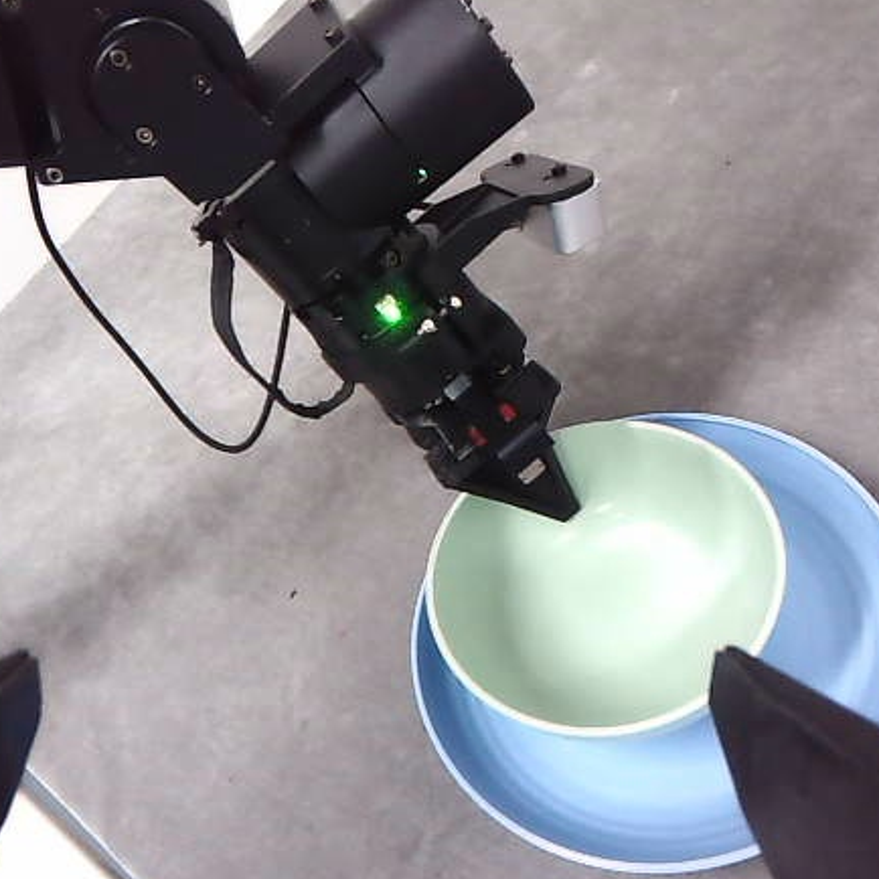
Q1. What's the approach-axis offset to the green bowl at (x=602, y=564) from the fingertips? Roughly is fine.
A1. About 24 cm.

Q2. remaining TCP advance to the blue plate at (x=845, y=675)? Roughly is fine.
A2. About 19 cm, forward only.

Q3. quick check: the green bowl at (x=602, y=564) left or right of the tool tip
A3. Right, I think.

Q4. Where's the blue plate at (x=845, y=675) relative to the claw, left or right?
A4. For the blue plate at (x=845, y=675), it's right.

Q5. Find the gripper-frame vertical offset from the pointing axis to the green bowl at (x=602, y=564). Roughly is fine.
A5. The TCP, moving up or down in the tool frame to center on the green bowl at (x=602, y=564), needs to go 11 cm down.

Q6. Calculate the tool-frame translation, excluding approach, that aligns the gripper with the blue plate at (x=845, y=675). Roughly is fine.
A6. The gripper should go 18 cm to the right and 13 cm down.

